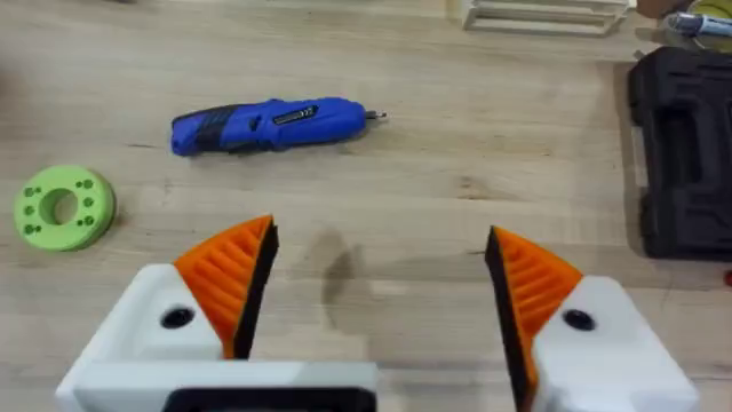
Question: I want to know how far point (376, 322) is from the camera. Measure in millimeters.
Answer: Estimated at 439 mm.

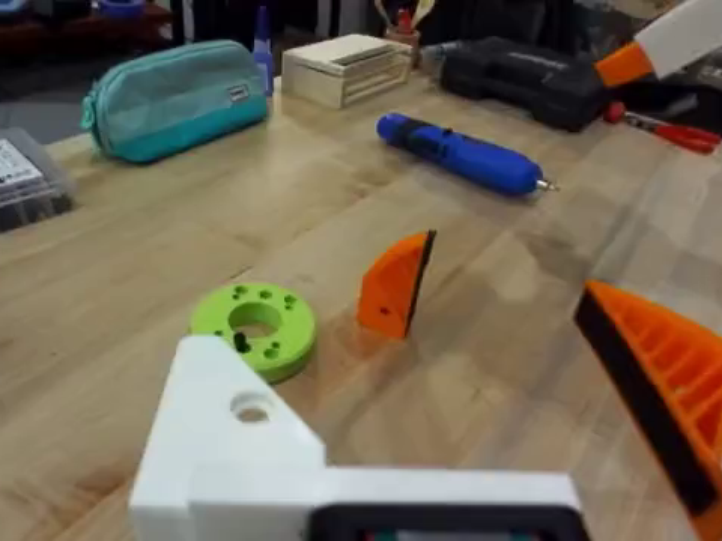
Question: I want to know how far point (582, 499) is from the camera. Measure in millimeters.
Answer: Estimated at 332 mm.

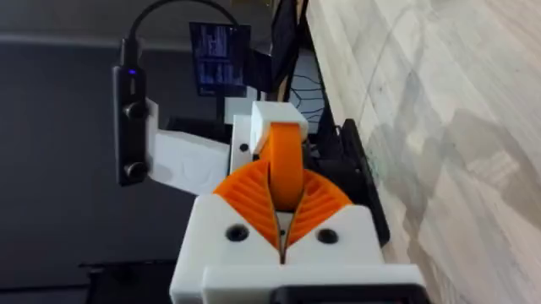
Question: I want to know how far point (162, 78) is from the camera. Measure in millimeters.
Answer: Estimated at 2424 mm.

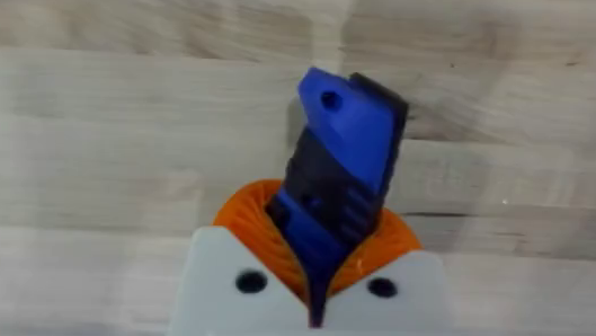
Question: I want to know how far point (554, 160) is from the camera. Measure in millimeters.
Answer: Estimated at 293 mm.

